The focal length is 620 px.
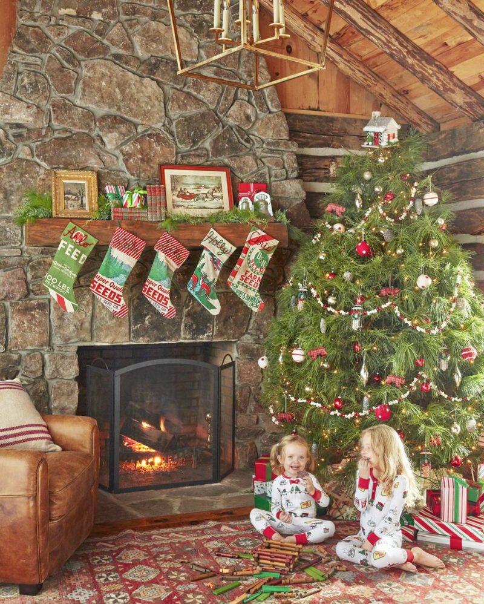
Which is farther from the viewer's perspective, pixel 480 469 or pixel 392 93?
pixel 392 93

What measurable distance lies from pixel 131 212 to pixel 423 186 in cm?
169

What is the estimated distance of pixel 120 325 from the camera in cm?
387

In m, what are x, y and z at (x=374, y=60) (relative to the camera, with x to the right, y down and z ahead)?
(0.91, -1.65, 4.20)

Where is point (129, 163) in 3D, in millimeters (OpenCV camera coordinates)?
(-698, -863, 3828)

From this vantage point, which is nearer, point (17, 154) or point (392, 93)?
point (17, 154)

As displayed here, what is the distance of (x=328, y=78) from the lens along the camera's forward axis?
4441 mm

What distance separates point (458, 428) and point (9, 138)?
2978 millimetres

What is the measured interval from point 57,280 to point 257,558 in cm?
181

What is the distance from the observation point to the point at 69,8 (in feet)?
12.1

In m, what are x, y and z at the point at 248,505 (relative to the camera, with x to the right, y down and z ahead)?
(0.04, 1.18, 3.58)

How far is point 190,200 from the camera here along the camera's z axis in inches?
153

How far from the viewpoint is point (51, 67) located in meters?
3.66

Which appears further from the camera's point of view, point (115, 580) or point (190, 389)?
point (190, 389)

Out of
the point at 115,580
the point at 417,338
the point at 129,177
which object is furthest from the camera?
the point at 129,177

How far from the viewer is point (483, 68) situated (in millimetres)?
3695

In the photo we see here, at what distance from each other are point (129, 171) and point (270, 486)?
6.82 feet

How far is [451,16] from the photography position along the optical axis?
130 inches

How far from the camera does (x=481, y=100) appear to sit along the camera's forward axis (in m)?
3.95

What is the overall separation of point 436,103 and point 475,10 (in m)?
1.06

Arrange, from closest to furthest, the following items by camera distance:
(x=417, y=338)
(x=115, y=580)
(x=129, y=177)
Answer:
1. (x=115, y=580)
2. (x=417, y=338)
3. (x=129, y=177)

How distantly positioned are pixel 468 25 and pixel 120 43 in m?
2.03

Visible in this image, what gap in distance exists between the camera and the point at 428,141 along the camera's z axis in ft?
14.7
